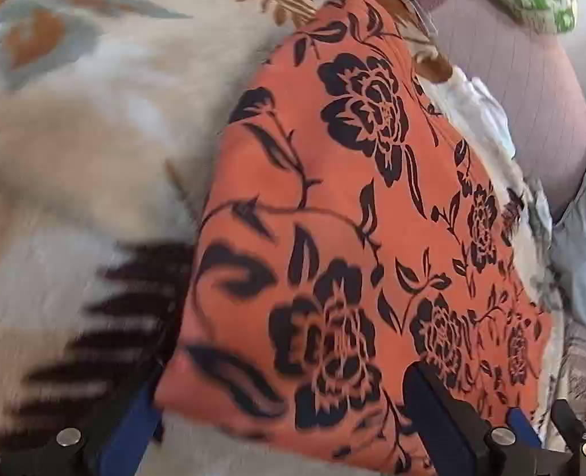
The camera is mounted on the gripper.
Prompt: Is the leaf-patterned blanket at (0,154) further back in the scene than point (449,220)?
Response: No.

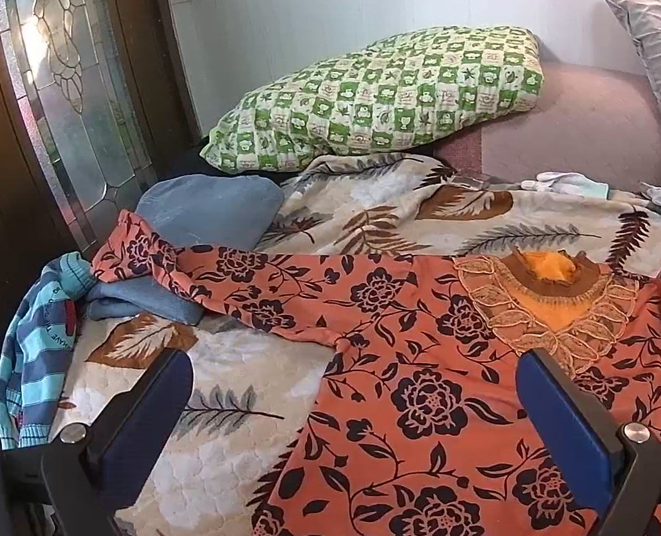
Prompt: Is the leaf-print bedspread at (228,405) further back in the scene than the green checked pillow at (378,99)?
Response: No.

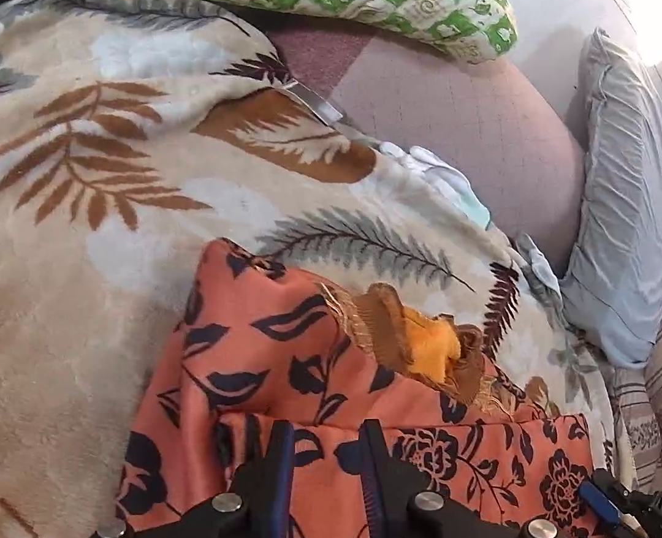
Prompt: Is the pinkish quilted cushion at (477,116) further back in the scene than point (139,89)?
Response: Yes.

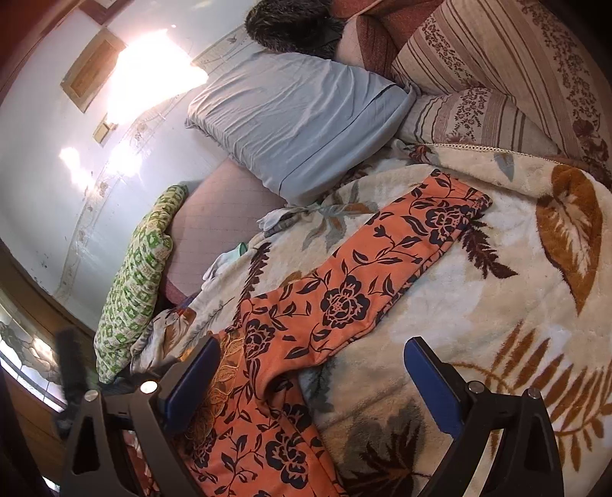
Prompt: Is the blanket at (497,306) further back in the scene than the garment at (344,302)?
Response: No.

